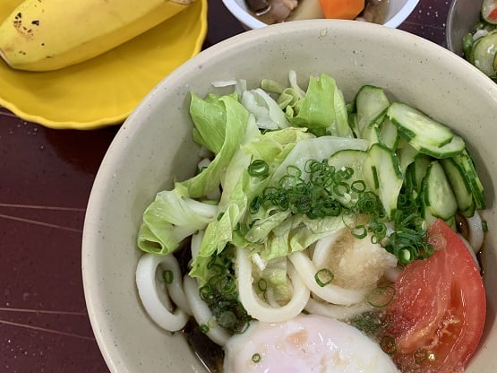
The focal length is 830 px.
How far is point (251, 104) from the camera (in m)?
0.278
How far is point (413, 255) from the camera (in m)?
0.270
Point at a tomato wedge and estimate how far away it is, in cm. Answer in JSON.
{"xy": [438, 313], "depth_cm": 27.1}
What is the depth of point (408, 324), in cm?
27.7
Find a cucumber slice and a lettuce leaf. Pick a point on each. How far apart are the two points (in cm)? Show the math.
Cucumber slice: pixel (386, 176), depth ≈ 26.8 cm
Lettuce leaf: pixel (173, 220), depth ≈ 26.9 cm
Difference in the image plane ≈ 7.0 cm
Depth difference = 26.9 − 26.8 = 0.1 cm
Total distance = √(difference in the image plane² + depth difference²) = √(7.0² + 0.1²) = 7.0 cm
